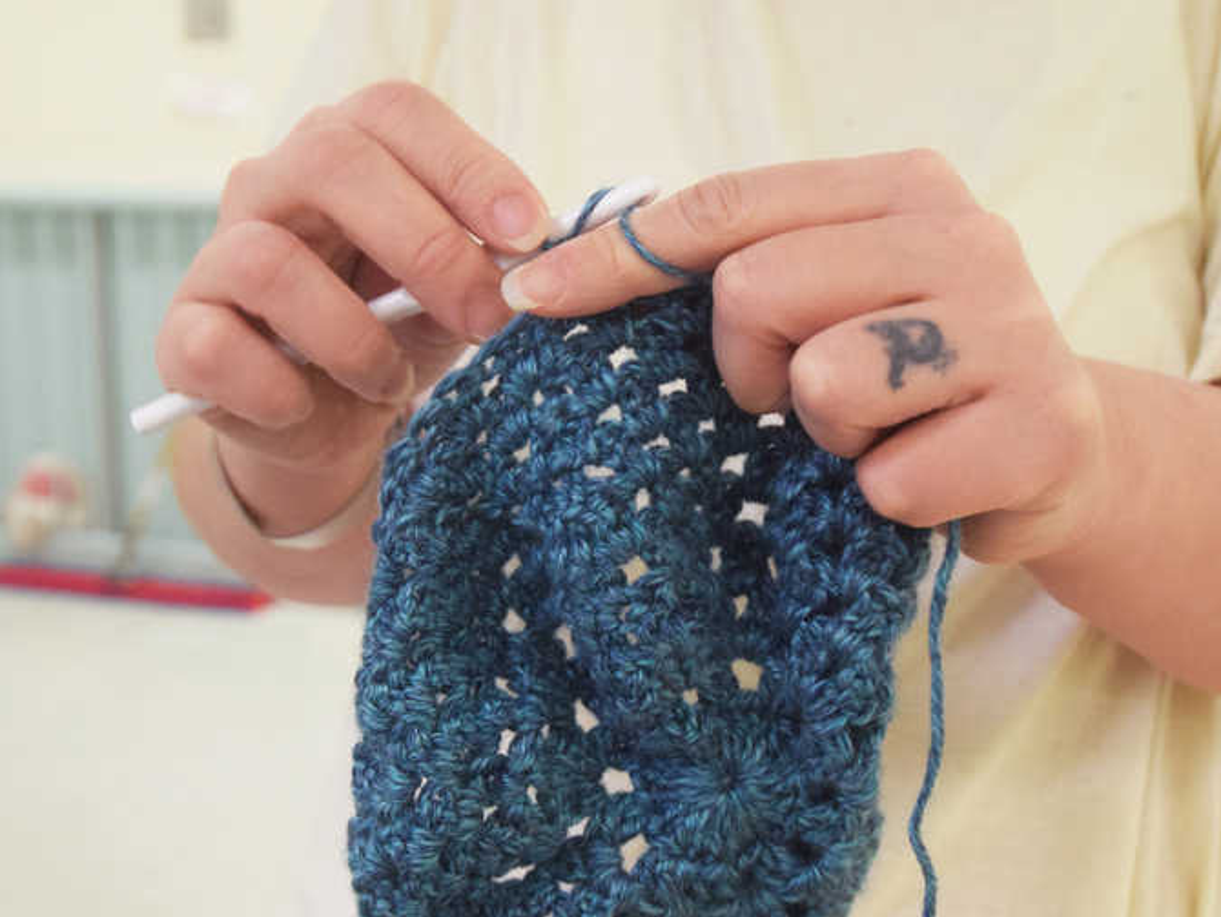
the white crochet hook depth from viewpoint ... 50.5 centimetres
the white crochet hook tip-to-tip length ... 16.5 centimetres
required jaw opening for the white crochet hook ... 0.7 centimetres
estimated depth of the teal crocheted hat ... 46.8 centimetres
